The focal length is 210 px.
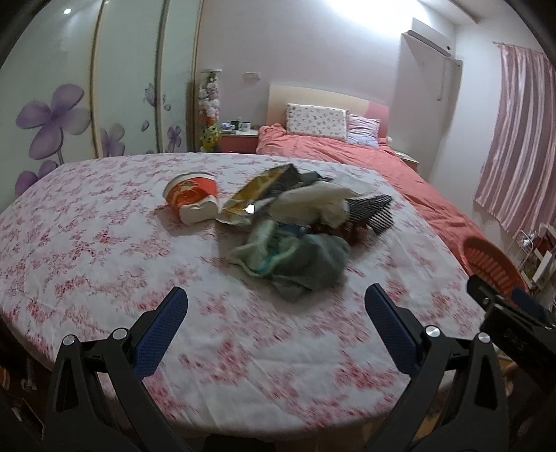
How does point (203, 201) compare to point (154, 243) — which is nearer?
point (154, 243)

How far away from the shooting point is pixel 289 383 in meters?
0.134

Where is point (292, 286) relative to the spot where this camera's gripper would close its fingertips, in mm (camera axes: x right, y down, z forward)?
(15, 22, 70)

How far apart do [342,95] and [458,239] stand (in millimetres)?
2038

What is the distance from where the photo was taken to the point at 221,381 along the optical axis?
0.128m

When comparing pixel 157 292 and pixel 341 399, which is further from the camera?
pixel 157 292

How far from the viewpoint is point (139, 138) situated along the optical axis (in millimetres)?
1231

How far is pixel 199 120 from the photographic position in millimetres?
2121

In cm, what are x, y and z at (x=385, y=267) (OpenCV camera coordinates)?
(14.1, 5.3, 25.2)

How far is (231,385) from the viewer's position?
0.415 ft

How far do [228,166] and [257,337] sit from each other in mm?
403

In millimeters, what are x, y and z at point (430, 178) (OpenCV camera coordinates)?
(2444, -773, 2726)

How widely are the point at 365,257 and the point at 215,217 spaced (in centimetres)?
21.1

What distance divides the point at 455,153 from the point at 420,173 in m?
0.685

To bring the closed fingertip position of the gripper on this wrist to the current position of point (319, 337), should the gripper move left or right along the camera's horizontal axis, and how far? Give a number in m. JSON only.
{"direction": "right", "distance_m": 0.038}

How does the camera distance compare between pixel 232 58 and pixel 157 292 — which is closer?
pixel 157 292

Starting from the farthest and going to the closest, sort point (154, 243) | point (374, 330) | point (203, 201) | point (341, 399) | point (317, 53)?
1. point (317, 53)
2. point (203, 201)
3. point (154, 243)
4. point (374, 330)
5. point (341, 399)

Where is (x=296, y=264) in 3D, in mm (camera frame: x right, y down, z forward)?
(18, 36, 204)

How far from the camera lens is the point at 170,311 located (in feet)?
0.288

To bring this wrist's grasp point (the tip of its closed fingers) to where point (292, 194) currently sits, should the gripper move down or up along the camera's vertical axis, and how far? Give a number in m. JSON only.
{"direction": "up", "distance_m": 0.072}

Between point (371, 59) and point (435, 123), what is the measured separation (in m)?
1.353

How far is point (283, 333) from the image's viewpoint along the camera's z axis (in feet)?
0.561

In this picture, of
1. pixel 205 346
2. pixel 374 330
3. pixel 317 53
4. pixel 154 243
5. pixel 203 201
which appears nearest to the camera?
pixel 205 346

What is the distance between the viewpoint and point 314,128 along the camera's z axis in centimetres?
207.2

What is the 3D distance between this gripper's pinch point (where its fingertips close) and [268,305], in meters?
0.076

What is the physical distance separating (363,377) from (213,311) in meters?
0.146

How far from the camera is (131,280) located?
0.623 ft
